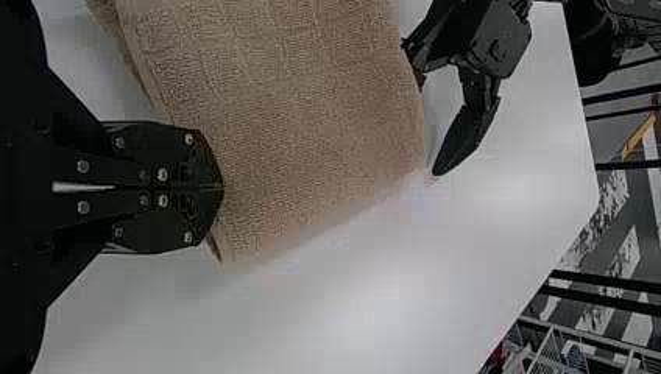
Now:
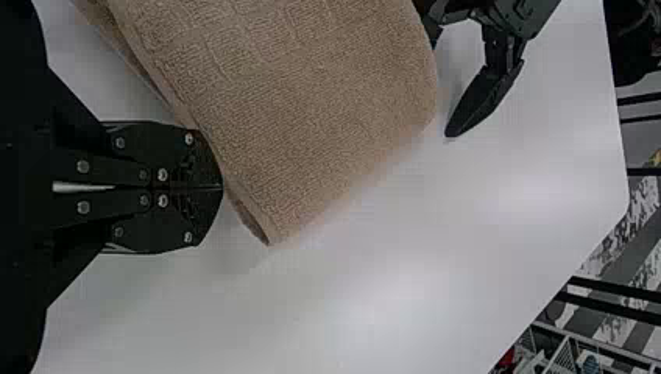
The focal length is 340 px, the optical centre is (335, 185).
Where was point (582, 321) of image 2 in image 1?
[564, 313]
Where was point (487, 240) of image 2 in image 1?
[470, 242]
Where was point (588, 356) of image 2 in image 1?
[572, 346]
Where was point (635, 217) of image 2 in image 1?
[607, 209]
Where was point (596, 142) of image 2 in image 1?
[566, 143]
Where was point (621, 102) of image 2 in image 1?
[588, 101]
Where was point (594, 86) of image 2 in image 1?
[561, 90]
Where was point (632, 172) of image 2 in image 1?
[601, 167]
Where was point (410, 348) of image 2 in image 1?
[404, 350]
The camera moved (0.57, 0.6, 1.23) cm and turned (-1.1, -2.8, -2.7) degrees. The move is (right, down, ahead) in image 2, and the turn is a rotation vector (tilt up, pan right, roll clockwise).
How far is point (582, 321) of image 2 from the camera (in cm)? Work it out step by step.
In image 1: (564, 313)
Lens distortion: small
With the camera's turn undone = (564, 313) rotated by (1.1, 2.8, 2.7) degrees = (581, 321)
Shift in x = 581 − 582 = -1 px, too small to triangulate
Estimated depth ≈ 229.8 cm
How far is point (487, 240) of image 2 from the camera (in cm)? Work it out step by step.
In image 1: (470, 242)
Lens distortion: small
With the camera's turn undone = (470, 242) rotated by (1.1, 2.8, 2.7) degrees = (486, 243)
Shift in y = 243 − 240 = 3 px, too small to triangulate
Estimated depth ≈ 38.3 cm
